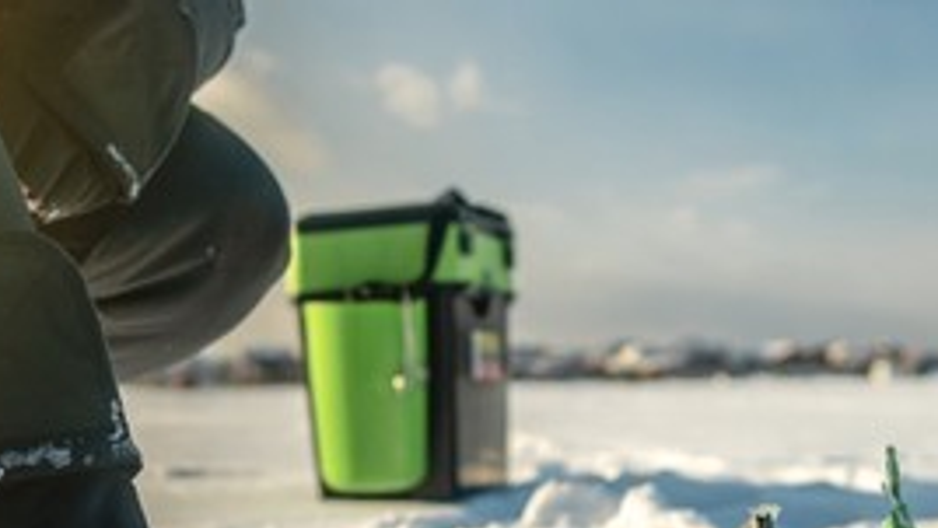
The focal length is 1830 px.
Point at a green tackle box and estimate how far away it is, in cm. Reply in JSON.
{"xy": [407, 347], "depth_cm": 262.2}
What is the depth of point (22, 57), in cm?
125.5
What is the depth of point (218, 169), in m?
1.497
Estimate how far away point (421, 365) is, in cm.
263.2
